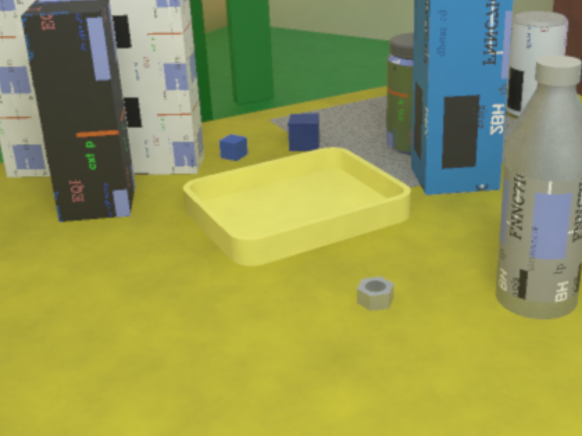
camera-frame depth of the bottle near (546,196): 0.547 metres
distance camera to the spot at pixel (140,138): 0.850 metres
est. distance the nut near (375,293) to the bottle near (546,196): 0.148 metres
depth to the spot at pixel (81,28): 0.696 metres
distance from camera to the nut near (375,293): 0.610 metres
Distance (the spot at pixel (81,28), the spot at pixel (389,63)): 0.328 metres
